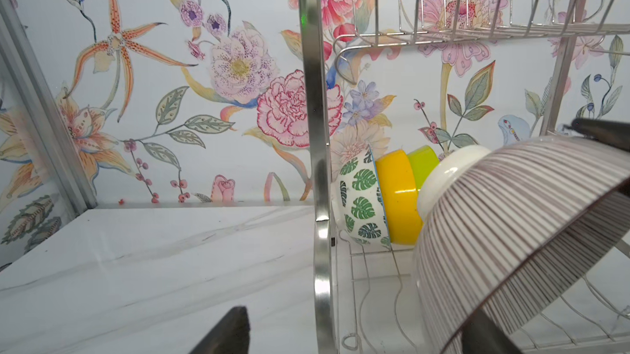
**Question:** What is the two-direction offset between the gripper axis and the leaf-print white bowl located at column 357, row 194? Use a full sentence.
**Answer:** To line the gripper up with the leaf-print white bowl located at column 357, row 194 in its own frame, it should move 0.6 cm right and 8.2 cm down.

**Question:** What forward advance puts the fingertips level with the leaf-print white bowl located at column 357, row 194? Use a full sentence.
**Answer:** Ignoring sideways offset, the leaf-print white bowl located at column 357, row 194 is ahead of the fingertips along the gripper's axis by 20.1 cm.

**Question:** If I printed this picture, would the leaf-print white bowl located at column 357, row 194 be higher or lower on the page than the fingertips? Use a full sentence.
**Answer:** In the picture, the leaf-print white bowl located at column 357, row 194 appears higher than the fingertips.

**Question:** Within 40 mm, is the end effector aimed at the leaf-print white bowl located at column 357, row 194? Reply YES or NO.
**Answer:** NO

